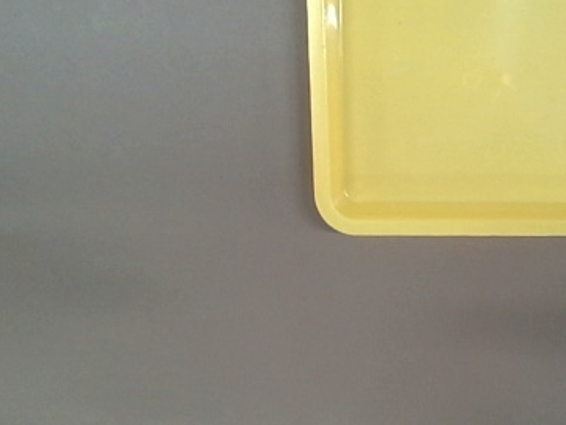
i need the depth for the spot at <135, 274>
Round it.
24 inches
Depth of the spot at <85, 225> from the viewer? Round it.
24 inches
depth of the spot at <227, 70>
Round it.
22 inches
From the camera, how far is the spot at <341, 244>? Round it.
22 inches
